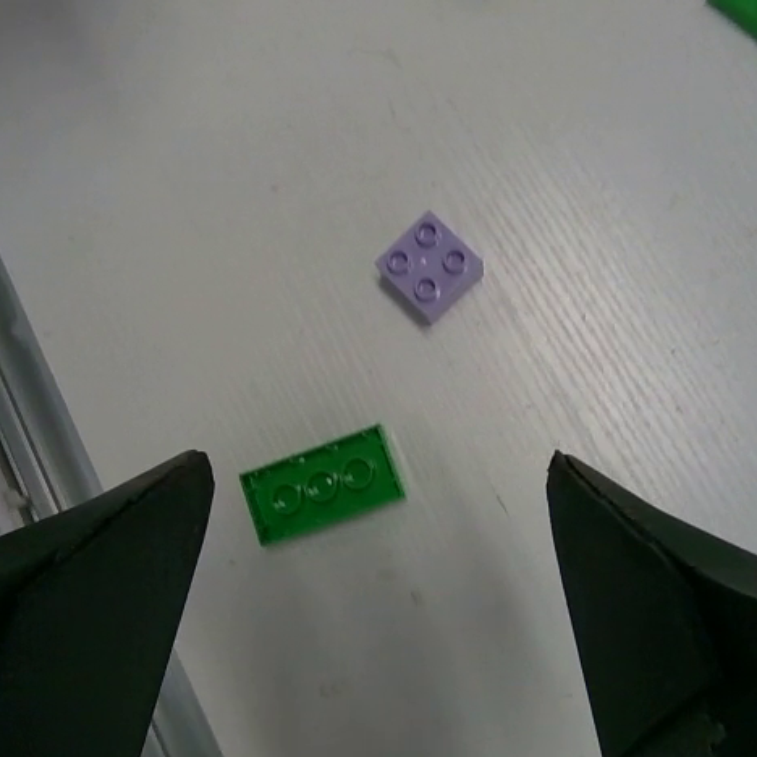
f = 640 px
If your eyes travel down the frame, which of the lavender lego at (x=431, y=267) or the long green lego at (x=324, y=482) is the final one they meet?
the long green lego
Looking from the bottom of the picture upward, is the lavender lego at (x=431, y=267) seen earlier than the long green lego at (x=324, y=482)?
no
